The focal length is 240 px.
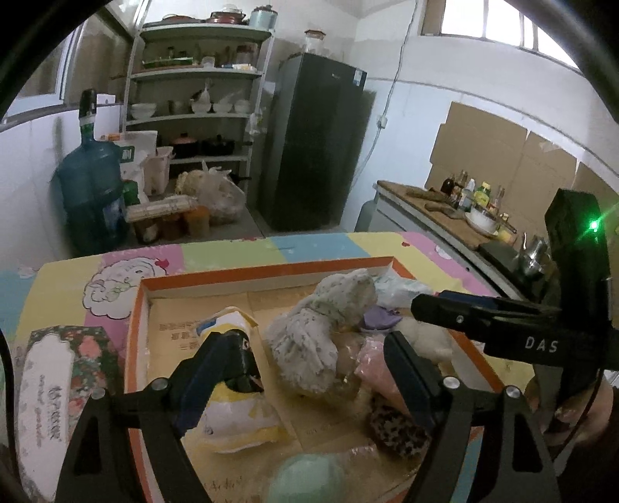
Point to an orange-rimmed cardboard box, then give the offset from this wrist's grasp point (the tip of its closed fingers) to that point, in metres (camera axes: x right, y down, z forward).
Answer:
(263, 271), offset (-0.043, -0.033, 0.100)

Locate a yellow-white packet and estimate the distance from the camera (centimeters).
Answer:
[236, 410], 11.4 centimeters

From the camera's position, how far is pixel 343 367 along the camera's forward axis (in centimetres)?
13.8

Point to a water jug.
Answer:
[89, 194]

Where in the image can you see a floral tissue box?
(50, 372)

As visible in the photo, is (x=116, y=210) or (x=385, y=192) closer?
(x=116, y=210)

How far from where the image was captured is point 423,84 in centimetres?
112.9

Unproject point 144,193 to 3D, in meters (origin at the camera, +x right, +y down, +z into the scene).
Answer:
(-0.797, -0.373, 0.915)

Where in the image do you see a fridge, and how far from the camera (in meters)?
[313,147], 1.629 meters

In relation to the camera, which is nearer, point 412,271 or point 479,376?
point 479,376

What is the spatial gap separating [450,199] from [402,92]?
0.979 metres

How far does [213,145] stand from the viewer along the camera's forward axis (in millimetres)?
1487

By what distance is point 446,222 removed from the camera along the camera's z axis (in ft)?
2.676

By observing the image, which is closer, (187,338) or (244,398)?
(244,398)

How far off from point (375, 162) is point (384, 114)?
428 mm

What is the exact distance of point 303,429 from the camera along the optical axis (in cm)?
14.0

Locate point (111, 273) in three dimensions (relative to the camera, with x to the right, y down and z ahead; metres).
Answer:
(-0.235, 0.004, 0.213)

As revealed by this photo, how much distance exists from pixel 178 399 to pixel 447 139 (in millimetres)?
1634

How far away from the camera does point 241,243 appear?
0.315 m

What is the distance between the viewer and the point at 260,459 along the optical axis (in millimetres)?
116

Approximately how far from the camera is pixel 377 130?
1627 millimetres

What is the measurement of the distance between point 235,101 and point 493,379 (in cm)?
194.8
